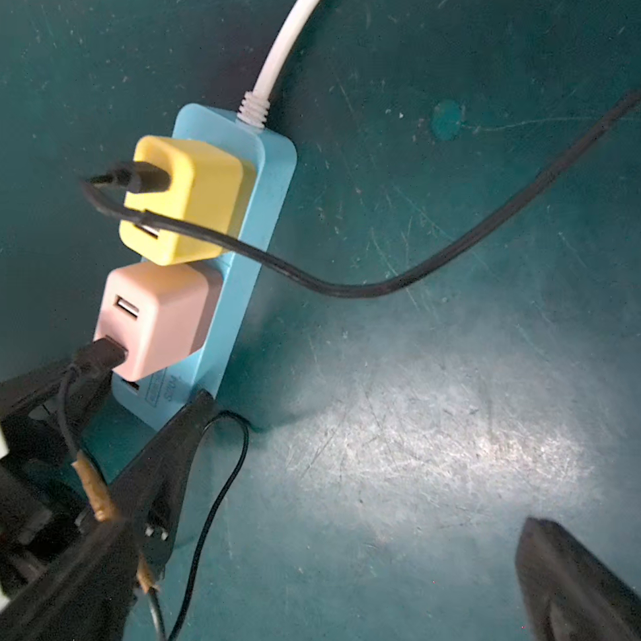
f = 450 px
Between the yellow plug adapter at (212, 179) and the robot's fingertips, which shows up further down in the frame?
the robot's fingertips

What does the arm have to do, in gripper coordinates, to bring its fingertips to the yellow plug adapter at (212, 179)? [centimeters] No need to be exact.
left by 4 / up by 5 / forward by 12

